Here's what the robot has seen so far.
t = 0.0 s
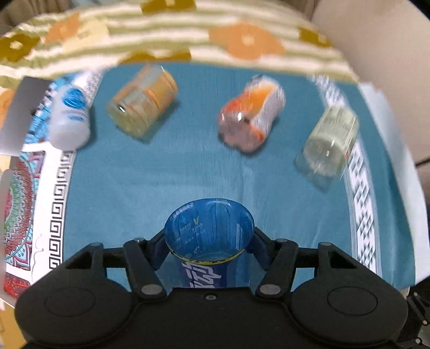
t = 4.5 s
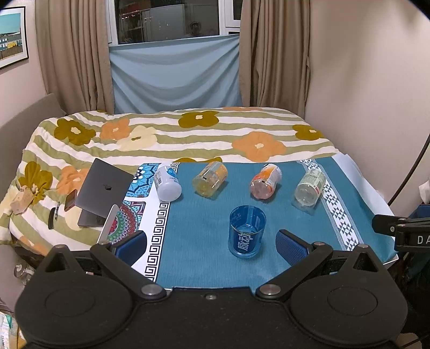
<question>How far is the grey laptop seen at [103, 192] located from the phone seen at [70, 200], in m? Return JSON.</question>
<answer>{"answer_m": 0.225}</answer>
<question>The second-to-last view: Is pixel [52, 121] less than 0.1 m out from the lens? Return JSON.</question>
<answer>{"answer": false}</answer>
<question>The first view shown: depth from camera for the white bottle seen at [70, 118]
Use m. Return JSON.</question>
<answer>{"answer_m": 0.196}</answer>
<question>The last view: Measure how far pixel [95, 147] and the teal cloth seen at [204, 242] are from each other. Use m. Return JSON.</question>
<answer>{"answer_m": 1.049}</answer>
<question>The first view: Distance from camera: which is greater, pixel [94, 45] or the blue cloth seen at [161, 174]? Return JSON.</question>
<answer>{"answer": "pixel [94, 45]"}</answer>
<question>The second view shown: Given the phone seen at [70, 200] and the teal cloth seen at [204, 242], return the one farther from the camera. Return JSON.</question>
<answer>{"answer": "phone"}</answer>
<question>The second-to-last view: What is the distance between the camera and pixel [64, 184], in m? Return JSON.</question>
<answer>{"answer_m": 0.220}</answer>
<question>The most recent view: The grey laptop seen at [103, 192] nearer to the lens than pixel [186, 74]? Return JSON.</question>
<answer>{"answer": true}</answer>
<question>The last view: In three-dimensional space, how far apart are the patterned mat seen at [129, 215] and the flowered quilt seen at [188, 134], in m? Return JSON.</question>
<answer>{"answer_m": 0.764}</answer>
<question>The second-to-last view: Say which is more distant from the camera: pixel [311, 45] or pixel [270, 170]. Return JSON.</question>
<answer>{"answer": "pixel [311, 45]"}</answer>
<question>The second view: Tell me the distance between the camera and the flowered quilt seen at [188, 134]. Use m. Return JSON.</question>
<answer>{"answer_m": 1.125}</answer>
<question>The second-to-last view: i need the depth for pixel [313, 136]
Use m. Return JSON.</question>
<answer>{"answer_m": 0.231}</answer>
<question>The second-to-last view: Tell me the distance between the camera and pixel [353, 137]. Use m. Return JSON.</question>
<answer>{"answer_m": 0.200}</answer>
